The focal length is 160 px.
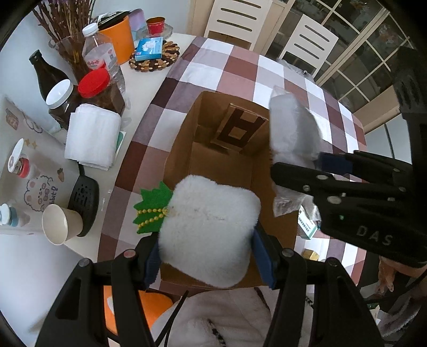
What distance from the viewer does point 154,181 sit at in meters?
0.28

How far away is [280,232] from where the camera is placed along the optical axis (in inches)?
7.56

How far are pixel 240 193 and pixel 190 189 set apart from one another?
0.122 feet

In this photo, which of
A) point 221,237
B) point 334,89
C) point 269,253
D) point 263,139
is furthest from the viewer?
point 334,89

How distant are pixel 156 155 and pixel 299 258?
0.28m

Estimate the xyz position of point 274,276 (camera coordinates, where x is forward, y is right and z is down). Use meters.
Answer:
(0.067, 0.032, 0.049)

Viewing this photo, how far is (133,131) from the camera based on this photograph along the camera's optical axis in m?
0.30

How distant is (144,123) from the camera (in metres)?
0.30

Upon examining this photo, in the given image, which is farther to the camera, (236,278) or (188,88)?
(188,88)

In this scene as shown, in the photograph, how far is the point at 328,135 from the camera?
39.8cm

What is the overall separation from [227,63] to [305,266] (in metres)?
0.49

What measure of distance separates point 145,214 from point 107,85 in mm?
237

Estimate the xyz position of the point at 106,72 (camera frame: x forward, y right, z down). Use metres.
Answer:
(0.196, -0.176, -0.182)

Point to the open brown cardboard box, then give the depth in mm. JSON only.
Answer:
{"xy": [221, 162], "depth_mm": 307}

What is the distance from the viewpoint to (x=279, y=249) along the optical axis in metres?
0.08

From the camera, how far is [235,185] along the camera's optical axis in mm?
302

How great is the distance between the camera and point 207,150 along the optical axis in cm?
30.7

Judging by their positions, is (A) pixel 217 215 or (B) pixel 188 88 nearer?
(A) pixel 217 215
